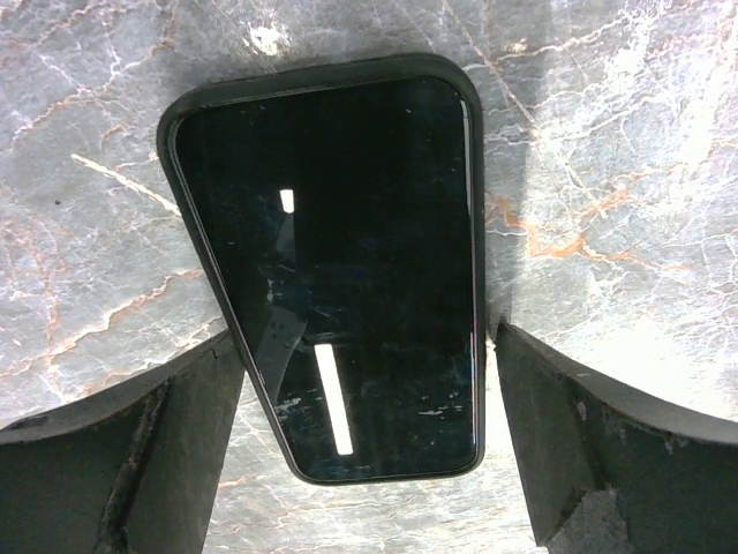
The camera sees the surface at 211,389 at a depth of 0.12 m.
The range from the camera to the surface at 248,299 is 0.13 m.
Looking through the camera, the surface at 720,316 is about 0.15 m away.
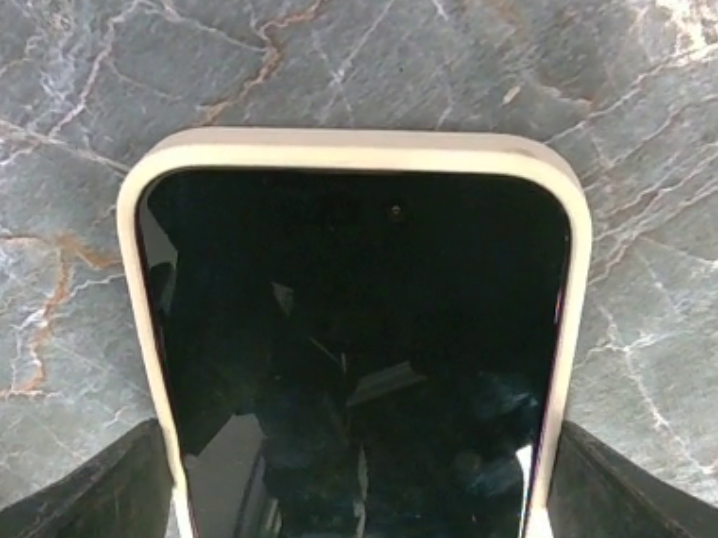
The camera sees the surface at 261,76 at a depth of 0.12 m.
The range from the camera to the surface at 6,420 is 0.16 m.
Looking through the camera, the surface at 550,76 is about 0.11 m away.
